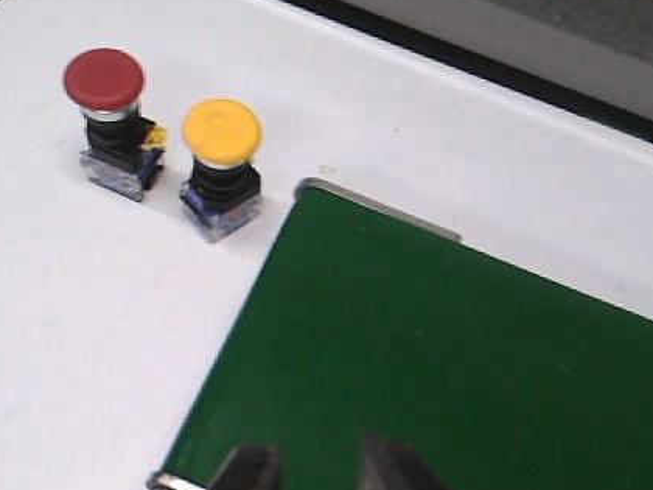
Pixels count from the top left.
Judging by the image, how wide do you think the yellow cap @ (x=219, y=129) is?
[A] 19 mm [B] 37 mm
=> B
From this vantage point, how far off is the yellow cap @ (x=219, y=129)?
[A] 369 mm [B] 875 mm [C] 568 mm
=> A
